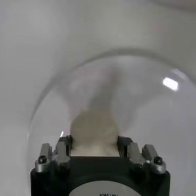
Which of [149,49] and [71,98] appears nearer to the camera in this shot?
[71,98]

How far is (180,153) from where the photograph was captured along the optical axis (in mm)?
304

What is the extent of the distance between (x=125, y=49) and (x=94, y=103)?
11.0 cm

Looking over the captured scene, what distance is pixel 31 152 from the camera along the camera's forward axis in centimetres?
27.1

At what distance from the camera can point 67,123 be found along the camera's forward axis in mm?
282

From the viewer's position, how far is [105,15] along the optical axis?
0.307 metres

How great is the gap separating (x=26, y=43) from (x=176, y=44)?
26.1 cm

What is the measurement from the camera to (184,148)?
0.305 metres

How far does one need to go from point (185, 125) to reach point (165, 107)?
0.153 feet

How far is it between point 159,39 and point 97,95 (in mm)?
148

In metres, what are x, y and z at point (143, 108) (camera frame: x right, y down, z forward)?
(0.075, 0.018, 0.298)

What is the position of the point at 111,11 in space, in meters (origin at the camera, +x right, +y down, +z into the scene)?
(0.023, -0.152, 0.308)

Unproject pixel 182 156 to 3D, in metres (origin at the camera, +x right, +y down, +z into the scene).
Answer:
(0.142, 0.099, 0.304)

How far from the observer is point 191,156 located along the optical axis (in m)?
0.305

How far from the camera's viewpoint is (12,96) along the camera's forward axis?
0.286 m

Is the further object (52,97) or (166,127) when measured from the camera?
(166,127)

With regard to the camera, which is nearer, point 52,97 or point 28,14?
point 52,97

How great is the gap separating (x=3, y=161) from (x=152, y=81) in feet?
0.918

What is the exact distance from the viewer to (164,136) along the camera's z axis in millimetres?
303

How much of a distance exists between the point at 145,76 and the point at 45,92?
16.8 centimetres

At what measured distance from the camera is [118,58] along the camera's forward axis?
0.909 ft
